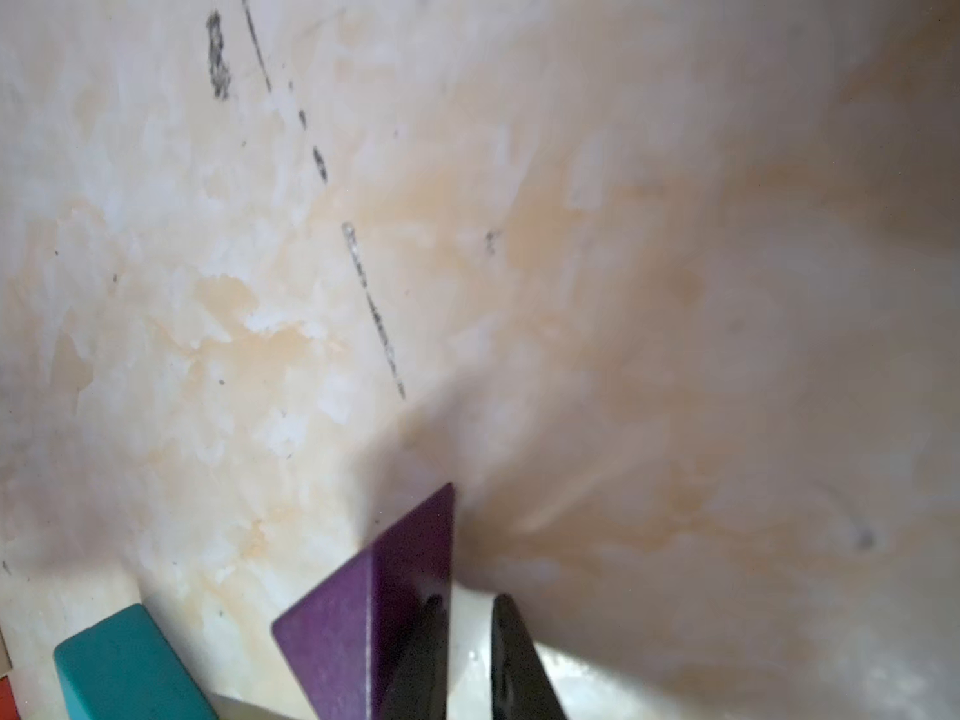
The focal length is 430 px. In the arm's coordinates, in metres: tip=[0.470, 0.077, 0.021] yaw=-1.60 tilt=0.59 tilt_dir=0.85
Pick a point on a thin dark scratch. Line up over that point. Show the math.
Thin dark scratch: at (347, 227)
Where the gripper would land: (481, 603)
Gap right in the picture: about -0.035 m
Gap up in the picture: about 0.084 m
Picture right, in the arm's axes = (cos(yaw), sin(yaw)) = (cos(-1.60), sin(-1.60)) = (-0.029, -1.000)
Picture up, in the arm's axes = (-sin(yaw), cos(yaw)) = (1.000, -0.029)
Move = gap right * picture right + gap up * picture up = -0.035 * (-0.029, -1.000) + 0.084 * (1.000, -0.029) = (0.085, 0.033) m
Target = tip + move = (0.470, 0.077) + (0.085, 0.033) = (0.555, 0.110) m
Length of the move = sqrt(0.085^2 + 0.033^2) = 0.091 m
Lined up before the move (within 0.02 m)? 0.091 >= 0.02, so no
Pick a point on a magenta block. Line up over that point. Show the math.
Magenta block: at (343, 635)
Where the gripper would land: (481, 603)
Gap right in the picture: about -0.015 m
Gap up in the picture: about 0.006 m (measured parallel to the ground, though from here the point appears below the landing spot)
Picture right, in the arm's axes = (cos(yaw), sin(yaw)) = (cos(-1.60), sin(-1.60)) = (-0.029, -1.000)
Picture up, in the arm's axes = (-sin(yaw), cos(yaw)) = (1.000, -0.029)
Move = gap right * picture right + gap up * picture up = -0.015 * (-0.029, -1.000) + 0.006 * (1.000, -0.029) = (0.006, 0.015) m
Target = tip + move = (0.470, 0.077) + (0.006, 0.015) = (0.476, 0.092) m
Length of the move = sqrt(0.006^2 + 0.015^2) = 0.016 m
Lined up before the move (within 0.02 m)? 0.016 < 0.02, so yes
